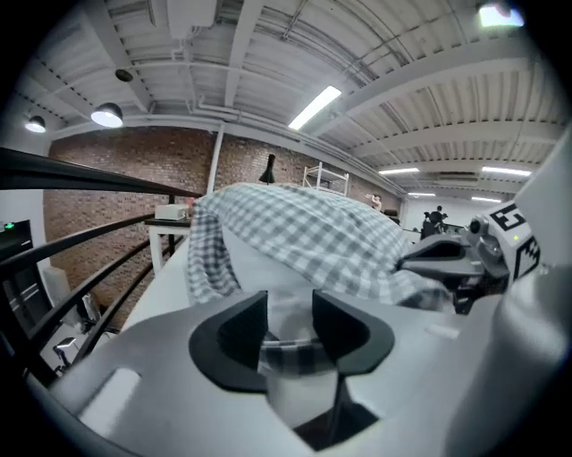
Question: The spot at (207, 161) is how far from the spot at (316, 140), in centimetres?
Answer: 243 centimetres

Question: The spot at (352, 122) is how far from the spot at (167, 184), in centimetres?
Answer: 369 centimetres

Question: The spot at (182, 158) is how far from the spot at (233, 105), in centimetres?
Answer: 151 centimetres

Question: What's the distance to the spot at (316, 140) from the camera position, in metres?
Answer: 2.81 metres

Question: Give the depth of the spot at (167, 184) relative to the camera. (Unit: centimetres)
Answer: 207 centimetres

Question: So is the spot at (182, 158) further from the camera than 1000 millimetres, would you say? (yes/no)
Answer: yes

